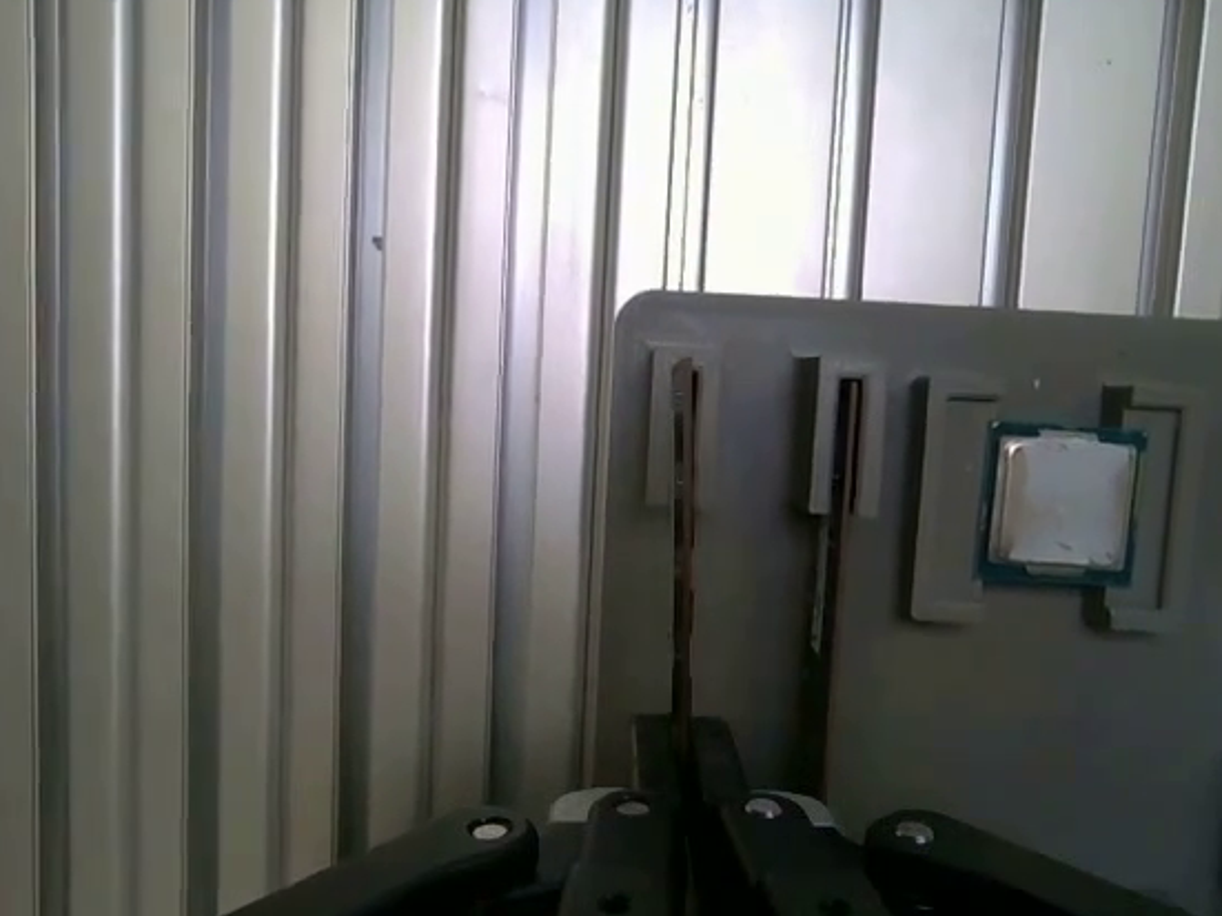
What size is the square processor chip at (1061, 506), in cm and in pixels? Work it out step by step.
True span ≈ 3.6 cm
Opposite edges: (1058, 581), (1066, 428)
Span in the image = √((1066 - 1058)² + (581 - 428)²) = 153 px
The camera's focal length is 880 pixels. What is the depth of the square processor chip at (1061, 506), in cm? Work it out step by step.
Depth = focal length × true span / span in the image = 880 × 3.6 / 153 = 20.7 cm
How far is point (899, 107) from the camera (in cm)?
21.3
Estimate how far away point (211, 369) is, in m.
0.22
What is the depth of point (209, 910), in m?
0.23
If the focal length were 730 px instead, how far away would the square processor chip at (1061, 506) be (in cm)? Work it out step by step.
Depth = focal length × true span / span in the image = 730 × 3.6 / 153 = 17.2 cm
